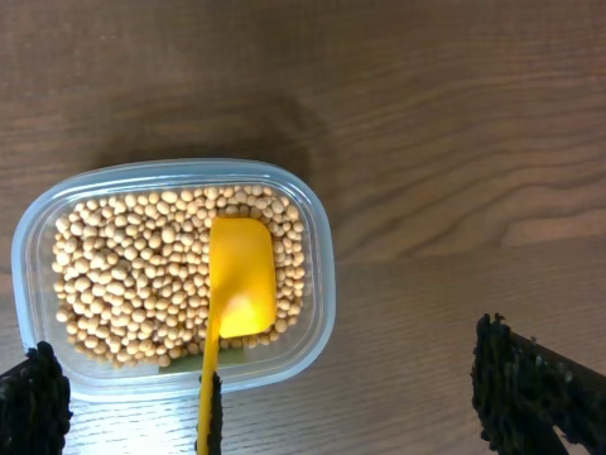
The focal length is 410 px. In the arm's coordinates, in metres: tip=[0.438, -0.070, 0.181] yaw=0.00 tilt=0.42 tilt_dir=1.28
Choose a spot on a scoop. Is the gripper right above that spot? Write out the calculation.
Scoop: pixel (240, 253)
Going straight down, the gripper lands at: (227, 288)
Error right in the image ≈ 0.007 m
Error up in the image ≈ 0.018 m
Image right, in the arm's axes = (cos(yaw), sin(yaw)) = (cos(0.00), sin(0.00)) = (1.000, 0.000)
Image up, in the arm's axes = (-sin(yaw), cos(yaw)) = (0.000, 1.000)
Move = error right * image right + error up * image up = 0.007 * (1.000, 0.000) + 0.018 * (0.000, 1.000) = (0.007, 0.018) m
Goal = tip + move = (0.438, -0.070) + (0.007, 0.018) = (0.445, -0.052) m
Length of the move = sqrt(0.007^2 + 0.018^2) = 0.019 m
Lined up (within 0.02 m)? 0.019 < 0.02, so yes
